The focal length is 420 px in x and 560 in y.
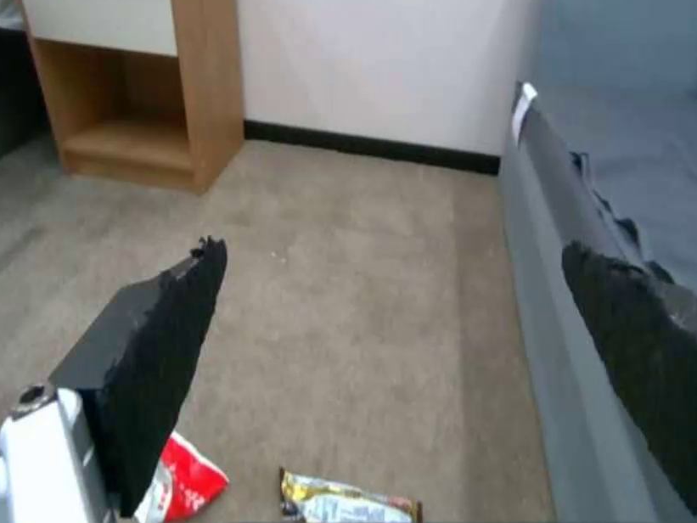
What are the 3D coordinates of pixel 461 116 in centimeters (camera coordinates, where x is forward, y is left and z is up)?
(122.6, -34.1, 32.6)

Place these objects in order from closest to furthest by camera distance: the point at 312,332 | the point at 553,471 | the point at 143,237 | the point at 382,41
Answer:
the point at 553,471 → the point at 312,332 → the point at 143,237 → the point at 382,41

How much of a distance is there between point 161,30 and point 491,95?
0.872 m

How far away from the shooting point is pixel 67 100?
1.107 meters

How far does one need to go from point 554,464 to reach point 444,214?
0.645 metres

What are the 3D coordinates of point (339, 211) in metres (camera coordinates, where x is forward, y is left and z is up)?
(1.097, 0.022, 0.099)

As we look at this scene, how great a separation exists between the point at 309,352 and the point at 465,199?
0.632 m

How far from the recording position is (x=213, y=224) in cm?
102.5

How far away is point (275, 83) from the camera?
4.212ft

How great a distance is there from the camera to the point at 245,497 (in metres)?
0.579

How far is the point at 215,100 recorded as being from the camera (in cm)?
113.6

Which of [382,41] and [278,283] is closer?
[278,283]

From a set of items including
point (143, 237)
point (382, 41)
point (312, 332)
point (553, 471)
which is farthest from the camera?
point (382, 41)

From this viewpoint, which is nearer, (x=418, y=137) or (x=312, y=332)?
(x=312, y=332)

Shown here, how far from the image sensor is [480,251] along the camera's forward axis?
3.298 feet

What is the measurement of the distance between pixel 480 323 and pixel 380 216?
0.368 m

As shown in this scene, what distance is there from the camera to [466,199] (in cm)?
117.4

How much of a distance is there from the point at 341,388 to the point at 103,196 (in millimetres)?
776

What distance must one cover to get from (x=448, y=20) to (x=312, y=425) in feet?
2.939

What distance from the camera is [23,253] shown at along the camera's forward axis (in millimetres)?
915

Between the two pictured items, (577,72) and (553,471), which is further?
(577,72)

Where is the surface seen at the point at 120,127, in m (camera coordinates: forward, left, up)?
(1.206, 0.652, 0.289)

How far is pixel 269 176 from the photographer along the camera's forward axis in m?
1.203
